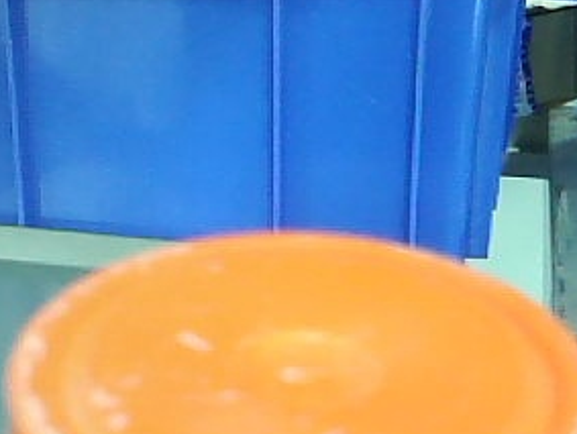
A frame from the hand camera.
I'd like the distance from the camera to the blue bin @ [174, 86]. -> 49.3 centimeters
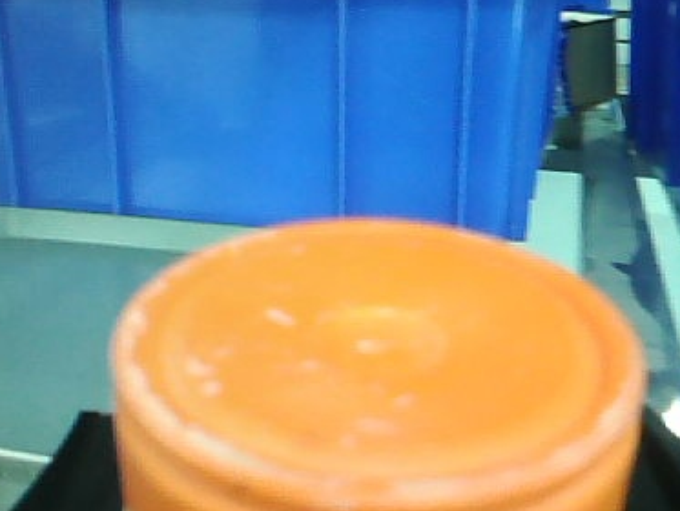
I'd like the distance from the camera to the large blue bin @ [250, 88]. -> 49.6 centimeters
